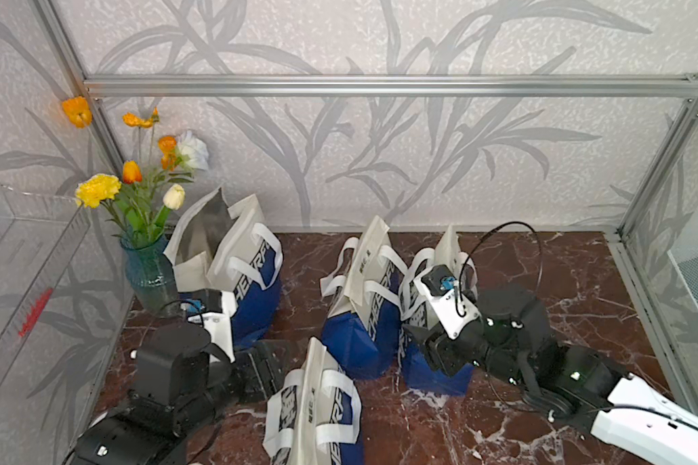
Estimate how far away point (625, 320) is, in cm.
107.0
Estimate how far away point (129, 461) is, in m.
0.443
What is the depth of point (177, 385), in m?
0.488
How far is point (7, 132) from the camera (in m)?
0.795
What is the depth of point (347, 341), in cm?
90.1
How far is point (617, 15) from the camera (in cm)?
88.8
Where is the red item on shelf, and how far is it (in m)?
(33, 315), 0.684 m
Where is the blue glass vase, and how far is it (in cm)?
(150, 271), 98.9 cm
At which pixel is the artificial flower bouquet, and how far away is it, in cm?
(139, 202), 93.2 cm
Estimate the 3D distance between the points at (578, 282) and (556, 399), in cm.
69.0
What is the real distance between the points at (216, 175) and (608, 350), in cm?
93.8
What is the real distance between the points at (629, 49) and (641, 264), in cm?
51.9
